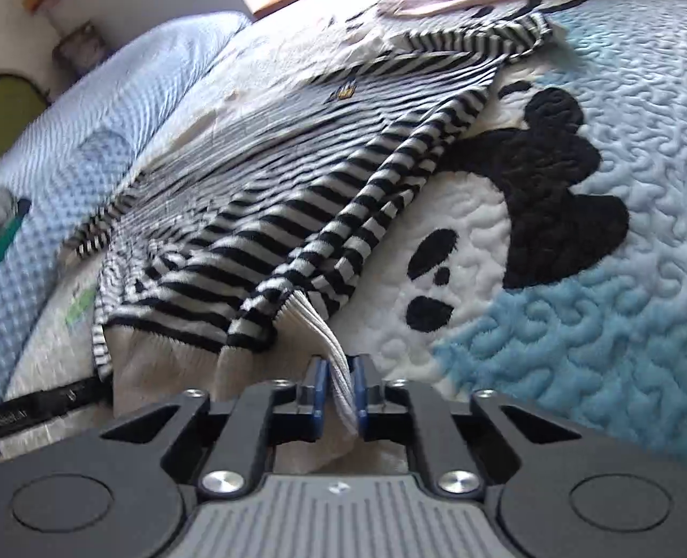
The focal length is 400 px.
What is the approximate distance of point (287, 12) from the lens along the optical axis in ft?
3.354

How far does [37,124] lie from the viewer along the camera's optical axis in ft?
3.156

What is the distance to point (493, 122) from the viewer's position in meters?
0.237

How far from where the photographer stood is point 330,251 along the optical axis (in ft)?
0.655

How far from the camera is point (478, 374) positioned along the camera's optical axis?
148 mm

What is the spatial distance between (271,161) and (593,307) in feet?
0.952

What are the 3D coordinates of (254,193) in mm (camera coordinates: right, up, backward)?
(-72, 70, -313)

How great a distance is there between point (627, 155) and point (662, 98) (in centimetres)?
7.5

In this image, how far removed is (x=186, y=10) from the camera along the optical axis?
4.974ft

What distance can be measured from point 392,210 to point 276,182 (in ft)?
0.428

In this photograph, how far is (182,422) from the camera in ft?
0.239

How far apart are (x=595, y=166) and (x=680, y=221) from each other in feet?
0.188

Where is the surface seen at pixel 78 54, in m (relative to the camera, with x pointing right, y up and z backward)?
(-1.364, 1.152, -1.468)

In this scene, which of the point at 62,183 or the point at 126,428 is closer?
the point at 126,428

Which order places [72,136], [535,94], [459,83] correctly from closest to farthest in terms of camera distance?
[535,94] < [459,83] < [72,136]

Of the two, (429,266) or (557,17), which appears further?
(557,17)

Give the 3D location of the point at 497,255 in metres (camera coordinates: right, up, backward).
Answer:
(0.072, 0.011, -0.176)

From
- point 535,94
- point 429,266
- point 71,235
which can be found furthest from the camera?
point 71,235

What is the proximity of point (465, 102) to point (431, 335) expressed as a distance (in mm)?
168

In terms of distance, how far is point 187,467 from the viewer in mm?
68

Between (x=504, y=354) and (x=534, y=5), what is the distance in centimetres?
43.1

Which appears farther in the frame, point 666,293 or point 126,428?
point 666,293

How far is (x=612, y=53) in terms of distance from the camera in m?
0.229
